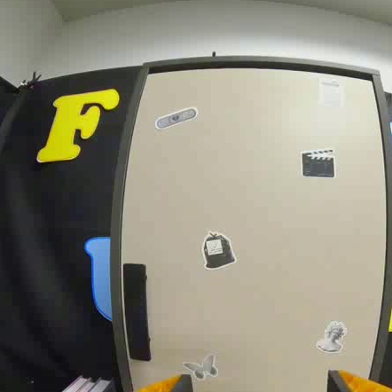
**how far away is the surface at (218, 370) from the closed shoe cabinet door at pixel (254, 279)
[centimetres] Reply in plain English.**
roughly 15.4 centimetres

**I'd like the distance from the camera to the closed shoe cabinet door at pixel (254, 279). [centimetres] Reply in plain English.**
Estimated at 33.3 centimetres.

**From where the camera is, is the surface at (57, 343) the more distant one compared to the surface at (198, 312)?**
yes

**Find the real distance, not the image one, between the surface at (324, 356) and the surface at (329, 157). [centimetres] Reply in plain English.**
Roughly 30.5 centimetres.

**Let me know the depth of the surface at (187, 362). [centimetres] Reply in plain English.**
Roughly 32.5 centimetres from the viewpoint.

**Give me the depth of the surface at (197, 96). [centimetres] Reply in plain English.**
The camera is 40.4 centimetres from the surface at (197, 96).

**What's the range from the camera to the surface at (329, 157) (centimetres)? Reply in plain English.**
The depth is 34.8 centimetres.

